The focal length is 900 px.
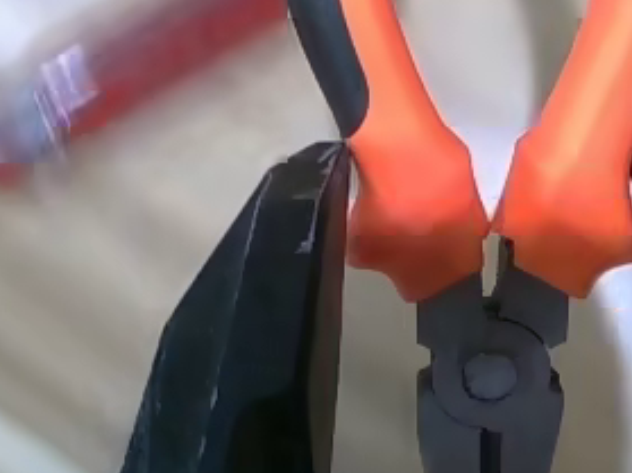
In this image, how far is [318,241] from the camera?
101 mm

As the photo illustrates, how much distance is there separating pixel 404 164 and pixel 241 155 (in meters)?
0.110

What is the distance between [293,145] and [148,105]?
0.128ft

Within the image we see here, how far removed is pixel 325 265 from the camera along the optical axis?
0.101 meters

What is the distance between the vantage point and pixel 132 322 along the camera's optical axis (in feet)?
0.734

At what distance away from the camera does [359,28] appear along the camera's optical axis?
0.383 feet

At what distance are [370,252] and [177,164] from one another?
4.42 inches

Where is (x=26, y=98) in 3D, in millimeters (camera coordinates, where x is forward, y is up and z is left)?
(237, 36, 74)

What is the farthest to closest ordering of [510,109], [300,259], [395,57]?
1. [510,109]
2. [395,57]
3. [300,259]

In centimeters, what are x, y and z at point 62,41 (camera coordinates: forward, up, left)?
(24.1, 5.2, 6.7)

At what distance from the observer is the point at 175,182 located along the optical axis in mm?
229

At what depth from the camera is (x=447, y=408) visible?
0.446 feet

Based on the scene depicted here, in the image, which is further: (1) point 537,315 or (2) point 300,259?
(1) point 537,315

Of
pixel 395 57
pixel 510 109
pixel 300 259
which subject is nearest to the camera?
pixel 300 259

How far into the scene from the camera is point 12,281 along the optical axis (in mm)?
231

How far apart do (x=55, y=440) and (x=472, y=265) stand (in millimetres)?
130

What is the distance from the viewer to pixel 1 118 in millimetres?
237

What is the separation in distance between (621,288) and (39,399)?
13.8 centimetres

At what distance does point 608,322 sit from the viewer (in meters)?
0.205

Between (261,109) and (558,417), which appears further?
(261,109)

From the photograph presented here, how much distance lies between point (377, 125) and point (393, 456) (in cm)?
10.9

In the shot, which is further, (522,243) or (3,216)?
(3,216)

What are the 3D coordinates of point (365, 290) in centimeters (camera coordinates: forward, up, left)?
(21.6, -1.2, -1.2)
